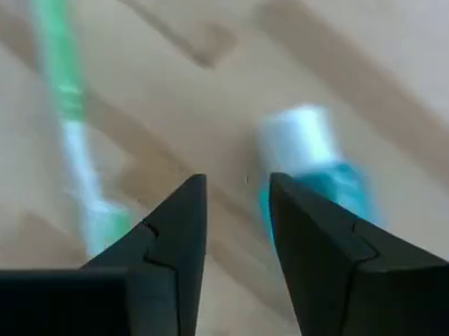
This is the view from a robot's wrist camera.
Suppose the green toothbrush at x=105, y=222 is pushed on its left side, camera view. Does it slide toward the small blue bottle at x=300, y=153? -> Yes
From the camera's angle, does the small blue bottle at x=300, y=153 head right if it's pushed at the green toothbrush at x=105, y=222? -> No
